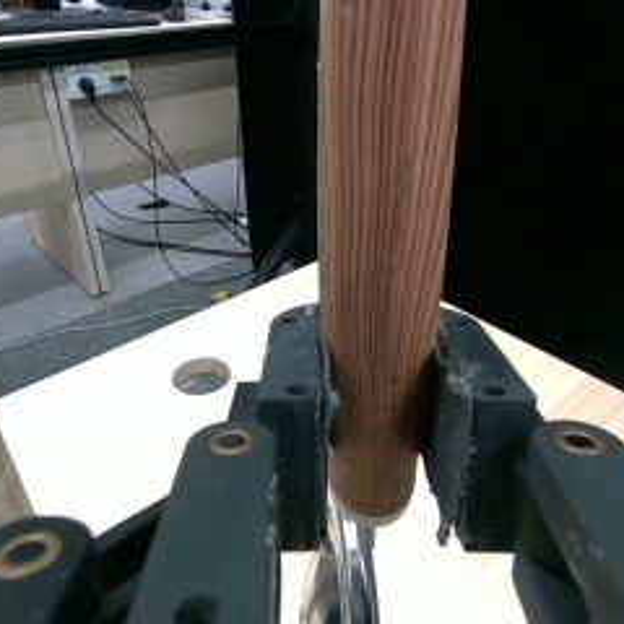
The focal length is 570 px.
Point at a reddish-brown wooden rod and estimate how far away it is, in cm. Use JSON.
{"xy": [391, 40], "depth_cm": 6.7}
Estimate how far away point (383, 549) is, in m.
0.354
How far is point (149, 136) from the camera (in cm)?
176.6
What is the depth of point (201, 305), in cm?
187.6
